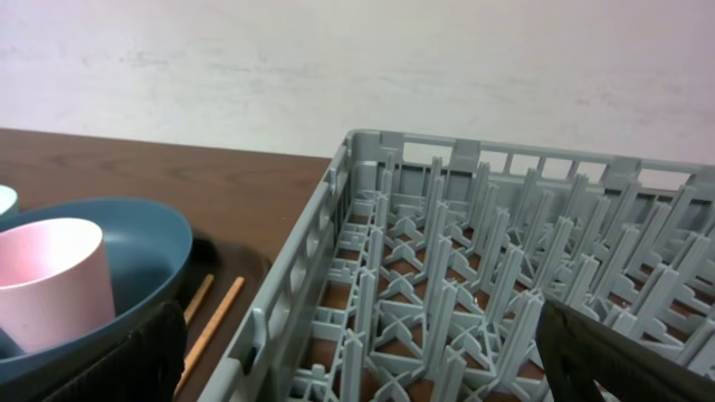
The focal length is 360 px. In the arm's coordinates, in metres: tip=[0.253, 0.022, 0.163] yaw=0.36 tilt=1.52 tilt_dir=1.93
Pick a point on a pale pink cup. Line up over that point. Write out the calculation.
Pale pink cup: at (56, 280)
Where the gripper would land: below the image
Error right in the image ≈ -0.184 m
Error up in the image ≈ 0.107 m
Image right, in the arm's axes = (cos(yaw), sin(yaw)) = (cos(0.36), sin(0.36)) = (0.936, 0.352)
Image up, in the arm's axes = (-sin(yaw), cos(yaw)) = (-0.352, 0.936)
Move = error right · image right + error up · image up = -0.184 · (0.936, 0.352) + 0.107 · (-0.352, 0.936) = (-0.210, 0.035) m
Target = tip + move = (0.253, 0.022) + (-0.210, 0.035) = (0.043, 0.057) m
Distance to move = √((-0.210)² + 0.035²) = 0.213 m
Lined up to begin with (within 0.02 m)? 0.213 ≥ 0.02, so no
